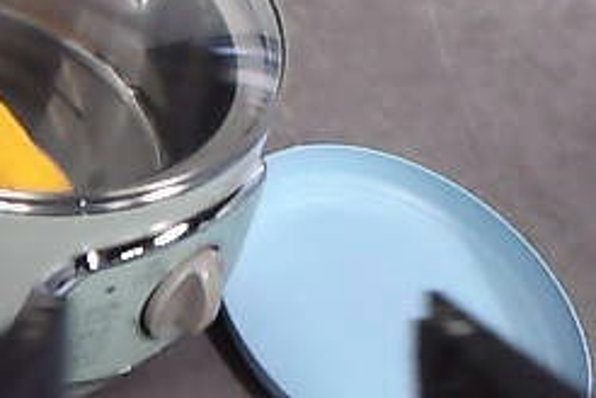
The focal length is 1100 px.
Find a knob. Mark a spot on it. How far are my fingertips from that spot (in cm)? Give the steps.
Where the fingertips would meet: pixel (244, 331), depth ≈ 13.3 cm
Knob: pixel (182, 306), depth ≈ 39.8 cm
Forward = object depth − fingertip depth = 39.8 − 13.3 = 26.5 cm
Right of the fingertips ≈ -2.3 cm
Down from the fingertips ≈ 4.5 cm
Distance = √(forward² + right² + down²) = √(26.5² + (-2.3)² + 4.5²) = 27.0 cm
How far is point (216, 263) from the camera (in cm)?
40.0
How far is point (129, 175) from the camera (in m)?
0.500
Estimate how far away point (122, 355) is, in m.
0.399
